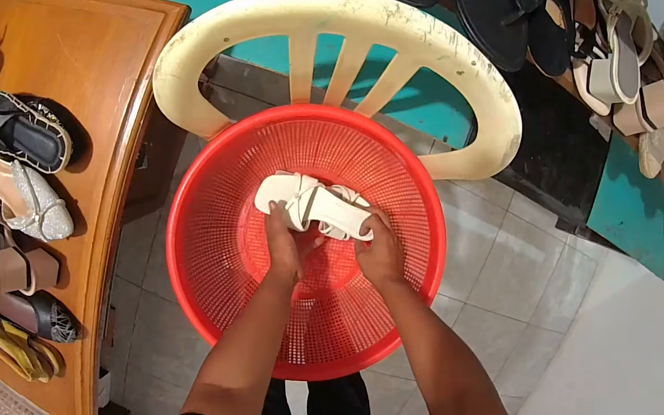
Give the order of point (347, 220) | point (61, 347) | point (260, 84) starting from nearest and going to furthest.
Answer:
point (61, 347) → point (347, 220) → point (260, 84)

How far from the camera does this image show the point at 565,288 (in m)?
1.335

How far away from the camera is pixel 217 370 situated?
0.373 metres

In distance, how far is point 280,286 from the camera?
53.3 centimetres

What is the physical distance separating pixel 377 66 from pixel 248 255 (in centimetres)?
48.8

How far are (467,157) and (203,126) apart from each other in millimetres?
374

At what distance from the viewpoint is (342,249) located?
0.760 m

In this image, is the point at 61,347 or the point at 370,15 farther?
the point at 61,347

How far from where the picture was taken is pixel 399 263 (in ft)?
1.970

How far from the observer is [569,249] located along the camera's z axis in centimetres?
128.8

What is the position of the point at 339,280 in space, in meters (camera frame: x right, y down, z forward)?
(0.018, 0.163, 0.770)

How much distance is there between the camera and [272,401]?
1.885 ft

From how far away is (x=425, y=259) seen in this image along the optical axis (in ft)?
1.985

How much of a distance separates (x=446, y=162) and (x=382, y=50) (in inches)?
8.30

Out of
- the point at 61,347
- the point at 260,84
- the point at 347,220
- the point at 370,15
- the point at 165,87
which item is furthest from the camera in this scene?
the point at 260,84

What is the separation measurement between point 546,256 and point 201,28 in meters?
1.503

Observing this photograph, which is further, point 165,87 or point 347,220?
point 347,220

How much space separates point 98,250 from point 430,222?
0.513m

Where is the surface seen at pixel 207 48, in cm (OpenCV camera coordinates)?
(-12.4, -16.1, 30.8)

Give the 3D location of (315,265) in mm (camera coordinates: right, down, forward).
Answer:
(-36, 125, 740)

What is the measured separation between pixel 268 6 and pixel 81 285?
44.0 cm

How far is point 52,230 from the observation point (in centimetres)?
33.7
